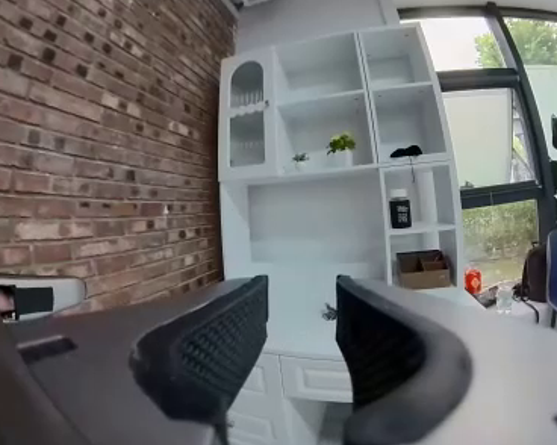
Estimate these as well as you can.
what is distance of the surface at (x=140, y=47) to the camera 25.1 in, roughly.
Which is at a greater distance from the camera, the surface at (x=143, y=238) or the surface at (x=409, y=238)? The surface at (x=409, y=238) is the more distant one.
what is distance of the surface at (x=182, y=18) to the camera About 31.1 in.
